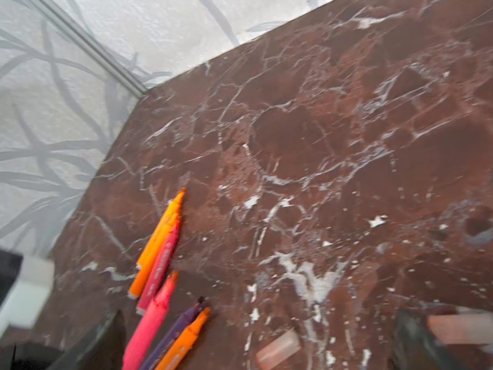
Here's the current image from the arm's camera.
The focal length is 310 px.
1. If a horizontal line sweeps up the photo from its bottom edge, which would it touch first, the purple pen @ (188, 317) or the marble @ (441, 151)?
The purple pen
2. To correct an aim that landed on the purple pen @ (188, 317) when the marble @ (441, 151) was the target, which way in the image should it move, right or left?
Right
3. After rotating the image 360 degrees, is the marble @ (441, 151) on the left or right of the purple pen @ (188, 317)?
Right
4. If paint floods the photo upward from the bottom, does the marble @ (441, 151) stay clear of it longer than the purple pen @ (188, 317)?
Yes
